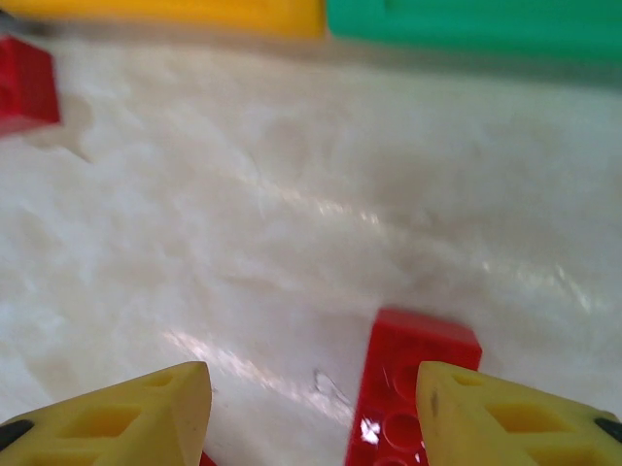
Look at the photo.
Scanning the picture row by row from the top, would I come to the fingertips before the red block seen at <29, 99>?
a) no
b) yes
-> a)
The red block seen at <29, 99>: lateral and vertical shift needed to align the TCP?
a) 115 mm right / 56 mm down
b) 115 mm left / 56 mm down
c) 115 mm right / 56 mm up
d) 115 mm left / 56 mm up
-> d)
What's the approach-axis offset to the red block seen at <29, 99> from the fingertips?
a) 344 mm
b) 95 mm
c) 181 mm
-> b)
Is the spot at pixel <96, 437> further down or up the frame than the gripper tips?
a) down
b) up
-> a)
